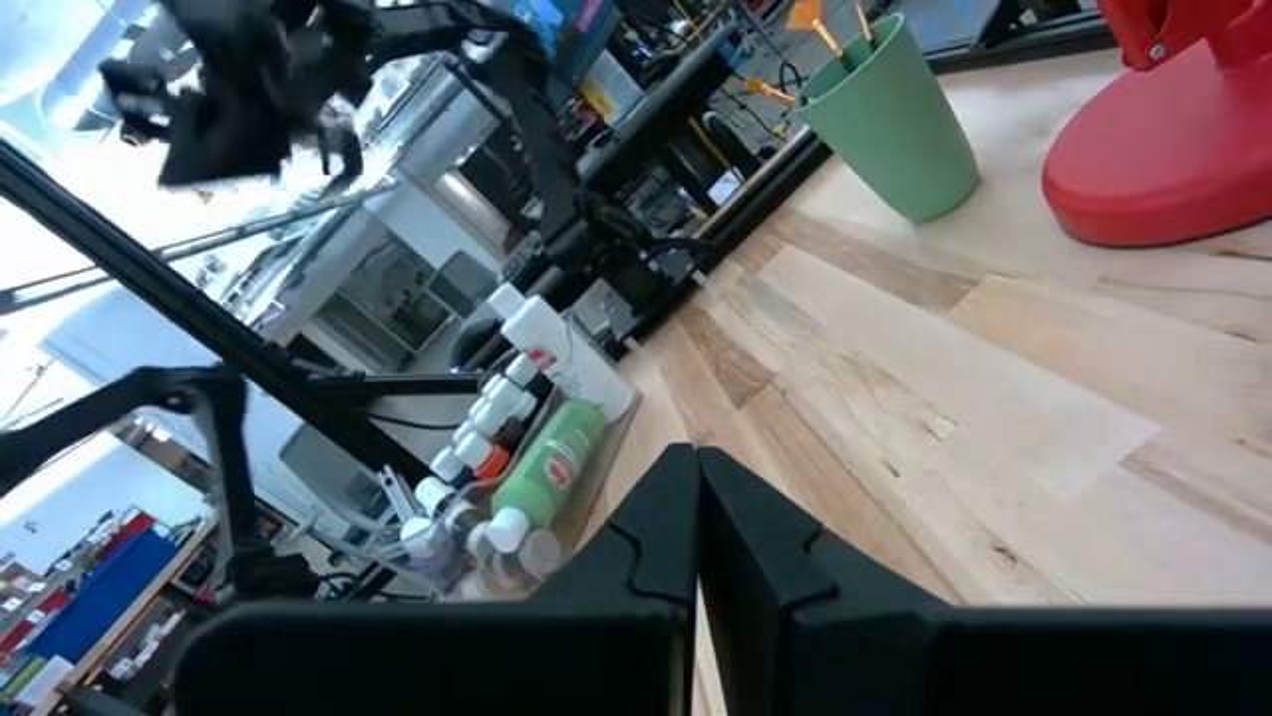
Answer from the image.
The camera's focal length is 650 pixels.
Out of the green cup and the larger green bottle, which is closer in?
The green cup is the nearer one.

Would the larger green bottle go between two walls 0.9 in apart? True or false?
false

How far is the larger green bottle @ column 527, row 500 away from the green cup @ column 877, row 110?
I'd say 15.0 in.

